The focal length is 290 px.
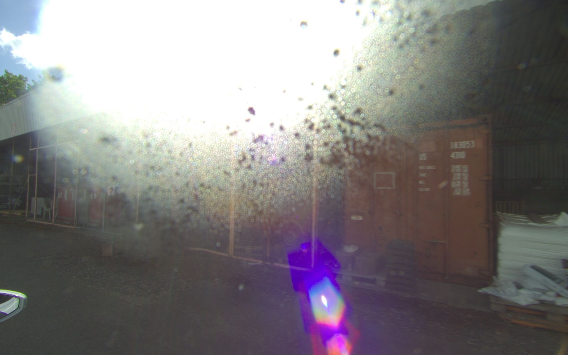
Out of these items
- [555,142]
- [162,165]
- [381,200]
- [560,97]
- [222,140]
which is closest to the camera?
[381,200]

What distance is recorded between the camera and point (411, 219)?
5.05 meters

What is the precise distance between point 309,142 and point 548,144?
12.1 metres

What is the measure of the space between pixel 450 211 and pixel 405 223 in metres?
0.73

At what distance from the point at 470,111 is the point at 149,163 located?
13.5 meters

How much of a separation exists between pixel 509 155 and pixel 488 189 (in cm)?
1372

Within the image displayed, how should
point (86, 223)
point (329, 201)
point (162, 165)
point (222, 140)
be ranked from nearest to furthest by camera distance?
point (329, 201) < point (86, 223) < point (162, 165) < point (222, 140)

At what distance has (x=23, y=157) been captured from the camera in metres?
25.2

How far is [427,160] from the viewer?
4.93 metres

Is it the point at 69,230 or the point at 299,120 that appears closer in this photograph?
the point at 69,230

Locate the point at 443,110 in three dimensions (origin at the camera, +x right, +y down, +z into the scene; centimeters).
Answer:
(641, -280, 1172)

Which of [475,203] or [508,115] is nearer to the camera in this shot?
[475,203]

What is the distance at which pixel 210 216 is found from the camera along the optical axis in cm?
717

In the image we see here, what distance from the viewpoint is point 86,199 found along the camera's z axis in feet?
37.6

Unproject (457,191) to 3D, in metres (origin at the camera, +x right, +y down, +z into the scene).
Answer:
(2.81, 0.13, 4.71)

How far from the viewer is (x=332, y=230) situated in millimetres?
6020

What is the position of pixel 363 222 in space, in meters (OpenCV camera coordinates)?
(1.50, 0.71, 5.50)

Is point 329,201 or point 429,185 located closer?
point 429,185

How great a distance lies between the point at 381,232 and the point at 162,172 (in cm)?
1082

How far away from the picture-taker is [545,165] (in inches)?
562

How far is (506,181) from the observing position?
1510 centimetres

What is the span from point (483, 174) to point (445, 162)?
0.54m

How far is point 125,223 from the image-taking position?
1247 cm
